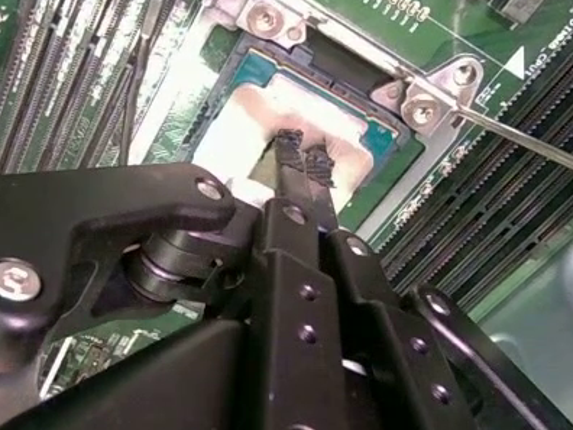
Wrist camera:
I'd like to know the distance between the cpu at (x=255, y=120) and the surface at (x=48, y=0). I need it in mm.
58 mm

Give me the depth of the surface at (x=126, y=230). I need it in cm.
9 cm

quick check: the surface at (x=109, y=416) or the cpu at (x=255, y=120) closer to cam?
the surface at (x=109, y=416)

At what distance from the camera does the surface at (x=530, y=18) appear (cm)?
14 cm

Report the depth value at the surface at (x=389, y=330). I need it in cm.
10 cm

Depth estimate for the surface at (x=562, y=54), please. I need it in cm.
15 cm

